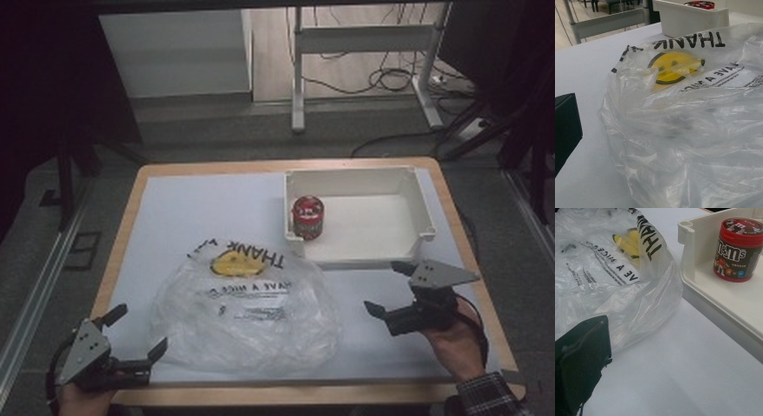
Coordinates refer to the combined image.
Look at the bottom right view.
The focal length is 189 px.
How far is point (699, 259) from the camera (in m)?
0.304
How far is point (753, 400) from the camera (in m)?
0.169
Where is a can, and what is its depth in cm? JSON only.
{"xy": [739, 249], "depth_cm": 24.9}
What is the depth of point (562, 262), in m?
0.286
